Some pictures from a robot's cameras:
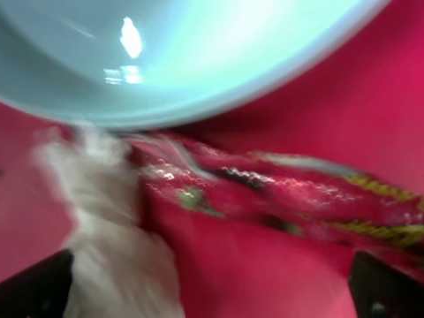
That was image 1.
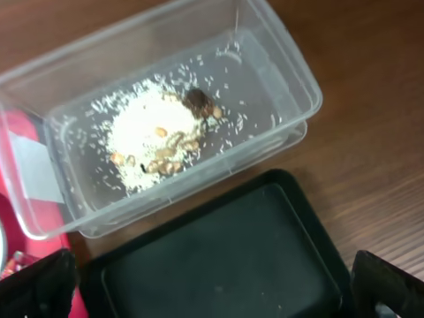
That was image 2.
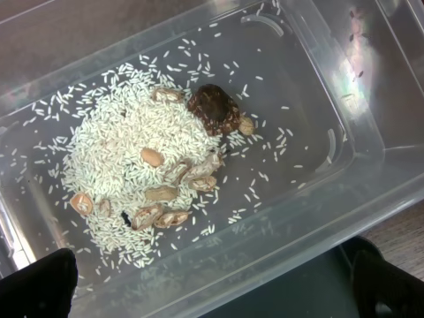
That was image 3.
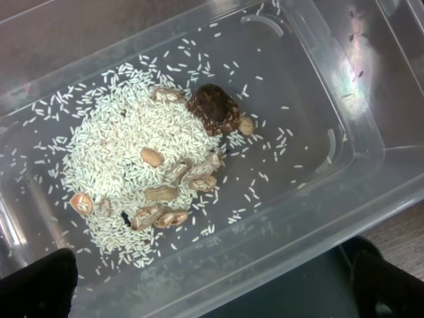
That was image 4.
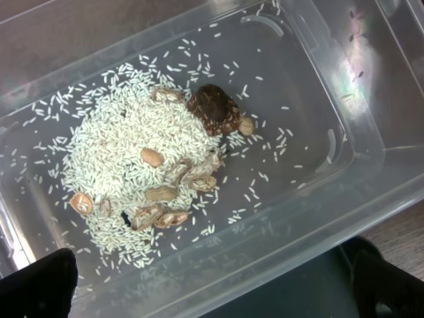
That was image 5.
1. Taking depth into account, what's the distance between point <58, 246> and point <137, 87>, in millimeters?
142
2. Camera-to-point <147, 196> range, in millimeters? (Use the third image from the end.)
228
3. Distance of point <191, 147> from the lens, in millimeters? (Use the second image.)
371
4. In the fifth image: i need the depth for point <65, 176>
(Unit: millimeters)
231
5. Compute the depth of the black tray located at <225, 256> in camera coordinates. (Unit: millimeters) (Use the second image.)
346
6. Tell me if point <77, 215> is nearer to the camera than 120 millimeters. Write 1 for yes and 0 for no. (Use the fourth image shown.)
0
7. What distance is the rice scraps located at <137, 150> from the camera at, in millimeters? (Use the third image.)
232
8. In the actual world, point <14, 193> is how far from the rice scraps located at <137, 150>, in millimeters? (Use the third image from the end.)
105
